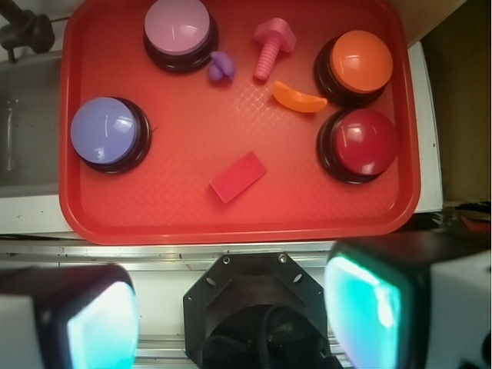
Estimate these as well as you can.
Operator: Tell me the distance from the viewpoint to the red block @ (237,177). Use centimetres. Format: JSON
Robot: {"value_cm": 28.0}
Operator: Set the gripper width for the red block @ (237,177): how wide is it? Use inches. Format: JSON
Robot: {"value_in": 1.2}
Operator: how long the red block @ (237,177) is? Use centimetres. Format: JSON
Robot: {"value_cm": 6.2}
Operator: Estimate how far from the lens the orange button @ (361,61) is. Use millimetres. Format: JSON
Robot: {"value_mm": 260}
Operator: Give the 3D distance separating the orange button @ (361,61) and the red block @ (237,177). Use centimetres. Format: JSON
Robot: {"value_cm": 18.1}
